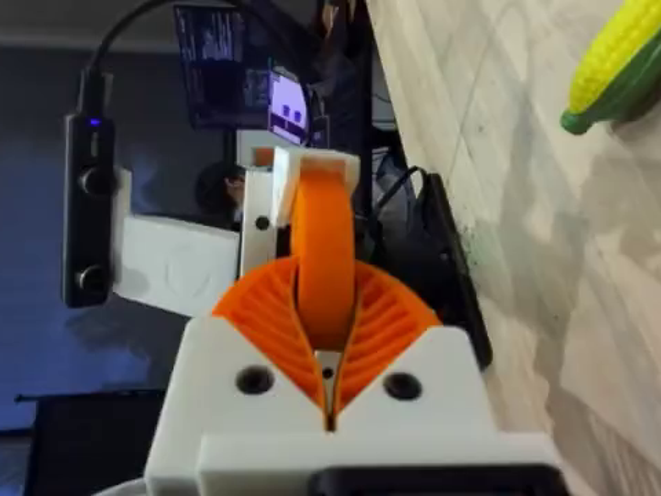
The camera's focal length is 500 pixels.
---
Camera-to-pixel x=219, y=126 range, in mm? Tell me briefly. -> Estimated at 1917 mm.
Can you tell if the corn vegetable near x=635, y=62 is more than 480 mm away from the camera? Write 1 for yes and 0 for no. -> 0
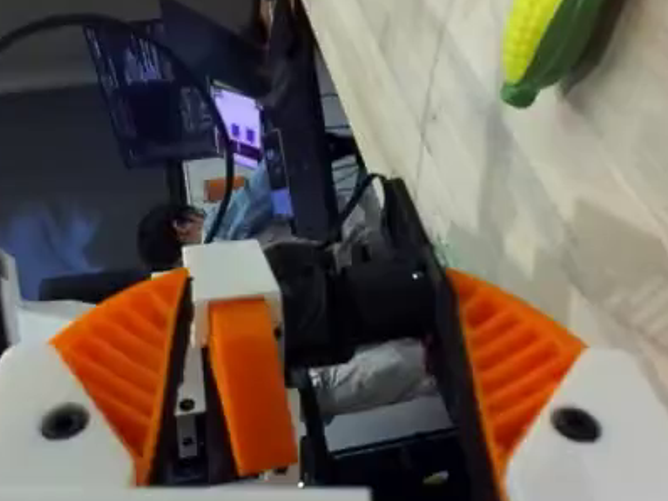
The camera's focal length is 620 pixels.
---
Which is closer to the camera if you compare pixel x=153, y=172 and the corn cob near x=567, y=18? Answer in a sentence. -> The closer one is the corn cob near x=567, y=18.
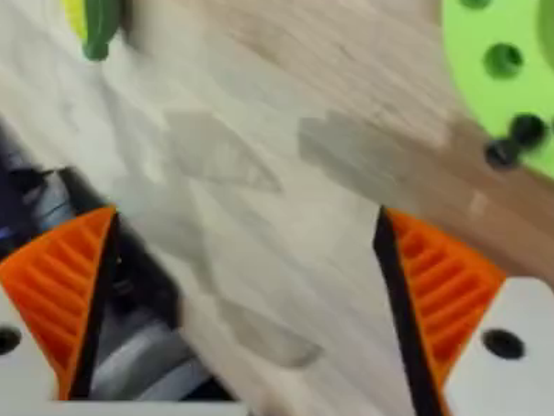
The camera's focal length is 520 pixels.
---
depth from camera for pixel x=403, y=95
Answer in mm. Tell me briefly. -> Maybe 185 mm.
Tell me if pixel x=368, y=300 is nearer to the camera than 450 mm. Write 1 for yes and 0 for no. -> 1
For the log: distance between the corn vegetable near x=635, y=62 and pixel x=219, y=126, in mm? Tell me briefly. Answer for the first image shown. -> About 1826 mm, straight-line.
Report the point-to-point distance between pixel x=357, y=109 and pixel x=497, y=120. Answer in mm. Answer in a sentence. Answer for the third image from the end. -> That's roughly 457 mm.
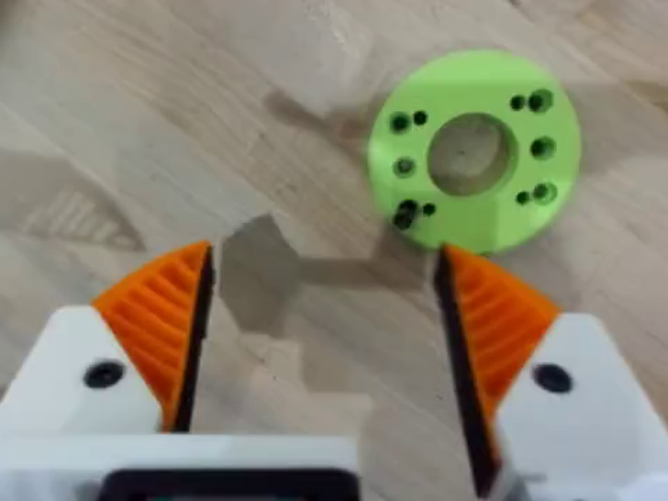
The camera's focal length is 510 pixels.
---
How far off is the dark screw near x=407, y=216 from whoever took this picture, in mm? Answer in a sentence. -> Its depth is about 228 mm.
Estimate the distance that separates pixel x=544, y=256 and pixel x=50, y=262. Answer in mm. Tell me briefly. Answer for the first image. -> Estimated: 2142 mm.
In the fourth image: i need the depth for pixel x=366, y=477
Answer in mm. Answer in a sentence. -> The depth is 281 mm.
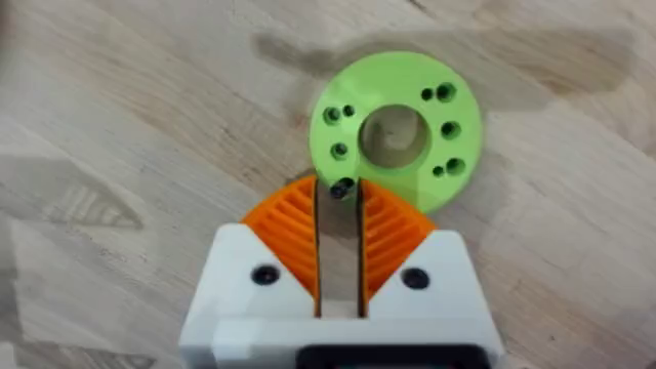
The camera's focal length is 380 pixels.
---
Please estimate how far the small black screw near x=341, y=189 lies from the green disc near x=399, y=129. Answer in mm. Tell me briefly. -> Approximately 48 mm.
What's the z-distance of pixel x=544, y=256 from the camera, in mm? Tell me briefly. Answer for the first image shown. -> Maybe 331 mm.
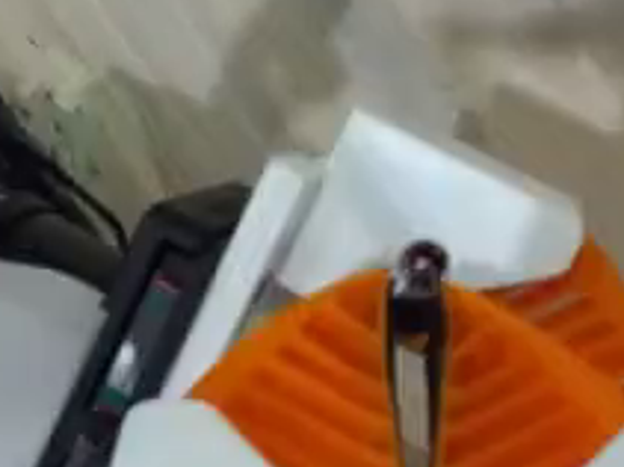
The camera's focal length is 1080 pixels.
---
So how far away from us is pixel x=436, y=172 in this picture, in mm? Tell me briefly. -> Depth: 211 mm.
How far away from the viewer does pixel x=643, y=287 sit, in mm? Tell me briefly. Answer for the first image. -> Looks like 250 mm.
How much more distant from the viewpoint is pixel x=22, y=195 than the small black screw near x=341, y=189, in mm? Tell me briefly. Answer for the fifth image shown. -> Roughly 46 mm.
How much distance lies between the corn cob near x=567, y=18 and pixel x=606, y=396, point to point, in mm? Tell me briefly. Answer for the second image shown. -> Around 177 mm.
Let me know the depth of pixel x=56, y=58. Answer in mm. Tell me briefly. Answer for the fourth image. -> 251 mm.
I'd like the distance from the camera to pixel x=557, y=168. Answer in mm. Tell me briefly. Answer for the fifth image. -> 209 mm or so.
